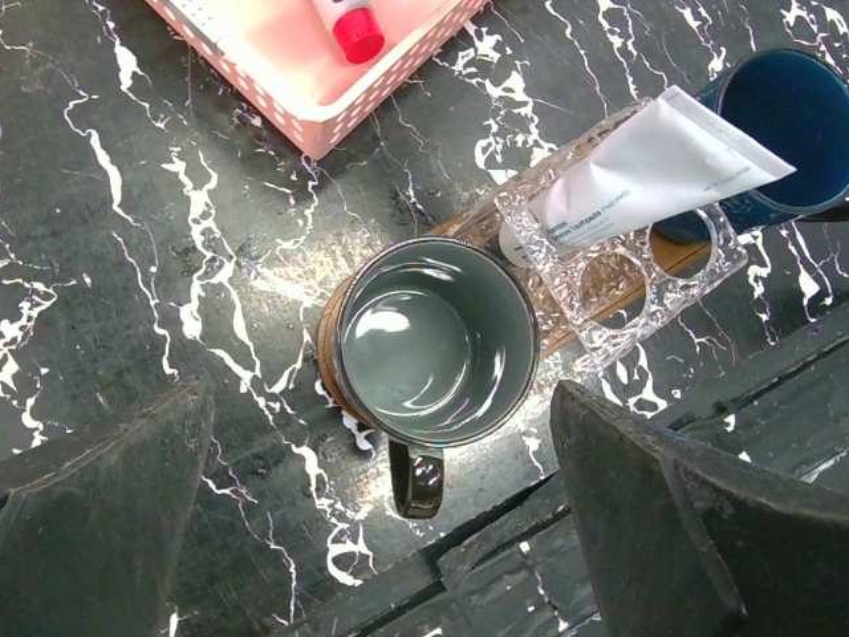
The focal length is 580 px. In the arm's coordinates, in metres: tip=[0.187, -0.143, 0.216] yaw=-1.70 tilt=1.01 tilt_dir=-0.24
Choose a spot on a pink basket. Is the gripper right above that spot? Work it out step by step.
Pink basket: pixel (319, 85)
Spot straight below the gripper: (345, 394)
Gap right in the picture ≈ -0.008 m
Gap up in the picture ≈ 0.194 m
Picture right, in the arm's axes = (cos(yaw), sin(yaw)) = (cos(-1.70), sin(-1.70)) = (-0.129, -0.992)
Picture up, in the arm's axes = (-sin(yaw), cos(yaw)) = (0.992, -0.129)
Move = gap right · picture right + gap up · picture up = -0.008 · (-0.129, -0.992) + 0.194 · (0.992, -0.129) = (0.193, -0.017) m
Target = tip + move = (0.187, -0.143) + (0.193, -0.017) = (0.380, -0.160) m
Distance to move = √(0.193² + (-0.017)²) = 0.194 m
Lined up (within 0.02 m)? 0.194 ≥ 0.02, so no
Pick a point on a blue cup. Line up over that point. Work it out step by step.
Blue cup: pixel (784, 96)
Spot straight below the gripper: (345, 394)
Gap right in the picture ≈ 0.248 m
Gap up in the picture ≈ 0.166 m
Picture right, in the arm's axes = (cos(yaw), sin(yaw)) = (cos(-1.70), sin(-1.70)) = (-0.129, -0.992)
Picture up, in the arm's axes = (-sin(yaw), cos(yaw)) = (0.992, -0.129)
Move = gap right · picture right + gap up · picture up = 0.248 · (-0.129, -0.992) + 0.166 · (0.992, -0.129) = (0.133, -0.267) m
Target = tip + move = (0.187, -0.143) + (0.133, -0.267) = (0.320, -0.410) m
Distance to move = √(0.133² + (-0.267)²) = 0.298 m
Lined up before moving (within 0.02 m)? 0.298 ≥ 0.02, so no
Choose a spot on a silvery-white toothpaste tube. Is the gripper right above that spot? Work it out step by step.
Silvery-white toothpaste tube: pixel (674, 162)
Spot straight below the gripper: (345, 394)
Gap right in the picture ≈ 0.104 m
Gap up in the picture ≈ 0.077 m
Picture right, in the arm's axes = (cos(yaw), sin(yaw)) = (cos(-1.70), sin(-1.70)) = (-0.129, -0.992)
Picture up, in the arm's axes = (-sin(yaw), cos(yaw)) = (0.992, -0.129)
Move = gap right · picture right + gap up · picture up = 0.104 · (-0.129, -0.992) + 0.077 · (0.992, -0.129) = (0.063, -0.113) m
Target = tip + move = (0.187, -0.143) + (0.063, -0.113) = (0.250, -0.256) m
Distance to move = √(0.063² + (-0.113)²) = 0.129 m
Lined up (within 0.02 m)? 0.129 ≥ 0.02, so no
